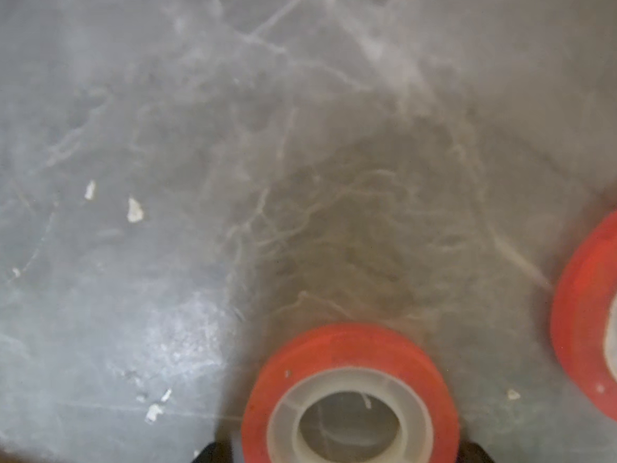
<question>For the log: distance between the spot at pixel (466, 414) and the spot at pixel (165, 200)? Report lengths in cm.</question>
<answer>8.7 cm</answer>
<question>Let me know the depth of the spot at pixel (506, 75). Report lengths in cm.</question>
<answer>6.8 cm</answer>
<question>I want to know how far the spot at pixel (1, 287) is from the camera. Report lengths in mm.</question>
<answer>89 mm</answer>
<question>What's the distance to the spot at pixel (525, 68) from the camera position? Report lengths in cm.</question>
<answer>6.7 cm</answer>
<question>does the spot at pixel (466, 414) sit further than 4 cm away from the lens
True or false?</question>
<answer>true</answer>
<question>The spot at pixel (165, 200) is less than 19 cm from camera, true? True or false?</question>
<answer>true</answer>
